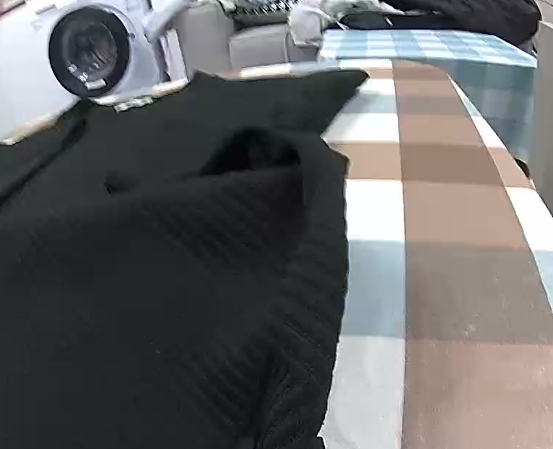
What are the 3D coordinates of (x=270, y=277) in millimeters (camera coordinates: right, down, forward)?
(-3, 23, 191)

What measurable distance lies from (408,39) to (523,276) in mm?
1405

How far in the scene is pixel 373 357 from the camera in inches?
6.39

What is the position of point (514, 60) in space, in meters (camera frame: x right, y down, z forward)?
(0.671, -0.527, 1.108)

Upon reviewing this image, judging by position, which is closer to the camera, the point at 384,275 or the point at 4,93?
the point at 384,275

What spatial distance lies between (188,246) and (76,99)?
2.520 m

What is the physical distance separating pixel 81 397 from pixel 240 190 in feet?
0.399

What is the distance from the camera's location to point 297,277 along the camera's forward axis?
151 millimetres

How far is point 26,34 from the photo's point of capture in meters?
2.138

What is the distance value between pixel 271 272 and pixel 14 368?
0.444 ft

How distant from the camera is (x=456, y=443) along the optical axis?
12.4 centimetres

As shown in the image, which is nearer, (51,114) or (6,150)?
(6,150)

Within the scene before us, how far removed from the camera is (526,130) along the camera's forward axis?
3.699ft

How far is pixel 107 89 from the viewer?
7.215 feet

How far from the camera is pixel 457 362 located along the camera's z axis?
152 millimetres

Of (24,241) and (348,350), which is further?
(24,241)

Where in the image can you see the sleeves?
[257,108]

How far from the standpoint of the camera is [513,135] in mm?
1147
